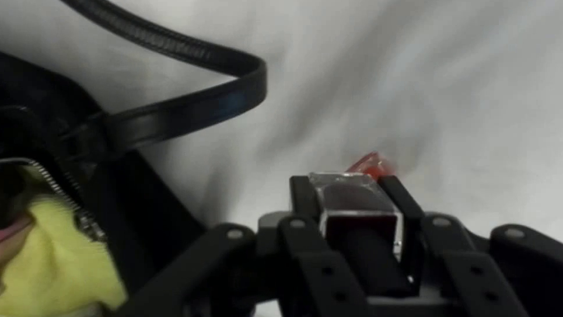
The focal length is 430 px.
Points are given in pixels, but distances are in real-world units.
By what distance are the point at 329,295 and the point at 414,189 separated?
213 millimetres

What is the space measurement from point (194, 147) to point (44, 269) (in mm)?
117

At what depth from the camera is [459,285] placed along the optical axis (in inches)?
3.72

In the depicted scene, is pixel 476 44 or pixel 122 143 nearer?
pixel 122 143

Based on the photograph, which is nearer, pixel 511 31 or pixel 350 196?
pixel 350 196

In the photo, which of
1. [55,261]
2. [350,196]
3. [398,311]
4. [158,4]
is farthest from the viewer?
[55,261]

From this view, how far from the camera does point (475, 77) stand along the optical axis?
25.7 cm

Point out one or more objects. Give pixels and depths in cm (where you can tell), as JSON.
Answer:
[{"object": "dark red bottle", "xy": [350, 197], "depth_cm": 14.9}, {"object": "white sheet", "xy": [504, 107], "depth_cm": 26.5}, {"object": "orange-red bottle", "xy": [376, 166]}]

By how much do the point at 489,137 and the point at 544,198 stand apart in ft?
0.20

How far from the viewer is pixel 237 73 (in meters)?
0.24

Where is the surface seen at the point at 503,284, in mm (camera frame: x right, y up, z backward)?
(48, -27, -95)

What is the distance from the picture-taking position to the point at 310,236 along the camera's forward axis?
0.12 m

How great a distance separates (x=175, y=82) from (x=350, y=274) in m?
0.19

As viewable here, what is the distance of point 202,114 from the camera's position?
0.17 metres

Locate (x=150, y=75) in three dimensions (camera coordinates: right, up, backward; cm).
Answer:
(-8.0, 5.1, -25.6)

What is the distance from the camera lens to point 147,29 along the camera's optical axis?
0.796 feet

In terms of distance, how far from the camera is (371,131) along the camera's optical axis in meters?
0.27

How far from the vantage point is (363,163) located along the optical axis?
277 millimetres
